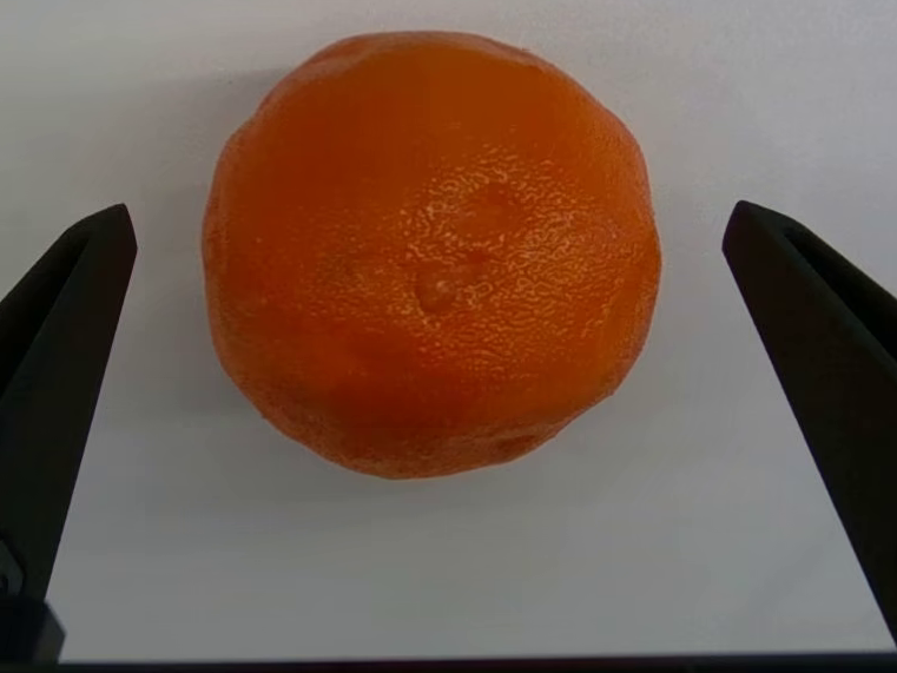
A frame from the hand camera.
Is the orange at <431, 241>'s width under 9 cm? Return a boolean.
true
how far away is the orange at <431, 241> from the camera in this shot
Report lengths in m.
0.095 m from the camera.
